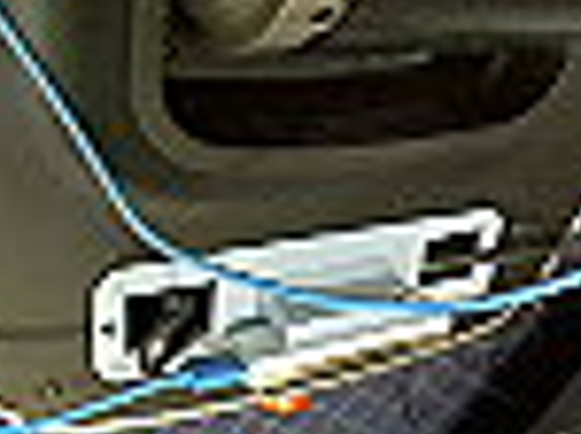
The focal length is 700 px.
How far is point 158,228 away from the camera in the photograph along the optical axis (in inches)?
10.85

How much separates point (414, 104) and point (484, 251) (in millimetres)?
105

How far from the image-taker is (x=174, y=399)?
305mm

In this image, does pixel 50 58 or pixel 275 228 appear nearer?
pixel 50 58

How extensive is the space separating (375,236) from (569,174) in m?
0.135

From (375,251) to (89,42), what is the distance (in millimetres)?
178

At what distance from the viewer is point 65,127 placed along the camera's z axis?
0.794ft

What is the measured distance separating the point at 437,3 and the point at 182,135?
0.312 ft

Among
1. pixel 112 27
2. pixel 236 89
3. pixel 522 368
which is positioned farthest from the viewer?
pixel 522 368

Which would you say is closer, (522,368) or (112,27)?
(112,27)

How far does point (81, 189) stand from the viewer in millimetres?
255

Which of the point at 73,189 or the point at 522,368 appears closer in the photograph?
the point at 73,189

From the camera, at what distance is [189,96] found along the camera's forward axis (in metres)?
0.276

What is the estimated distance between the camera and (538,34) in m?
0.250

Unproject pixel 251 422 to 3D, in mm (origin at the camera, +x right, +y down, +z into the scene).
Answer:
(-52, 265, 901)

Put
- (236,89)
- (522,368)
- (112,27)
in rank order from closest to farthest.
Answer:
(112,27)
(236,89)
(522,368)

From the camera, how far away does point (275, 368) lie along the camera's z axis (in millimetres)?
301

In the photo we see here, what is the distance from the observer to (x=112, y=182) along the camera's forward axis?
251 mm

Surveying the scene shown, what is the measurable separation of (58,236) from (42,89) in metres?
0.060

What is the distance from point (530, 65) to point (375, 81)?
0.074 metres

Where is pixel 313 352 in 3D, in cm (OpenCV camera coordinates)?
(0.9, 5.9, 30.5)

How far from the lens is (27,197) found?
0.803 ft

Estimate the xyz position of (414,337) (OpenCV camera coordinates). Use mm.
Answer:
(58, 57, 341)
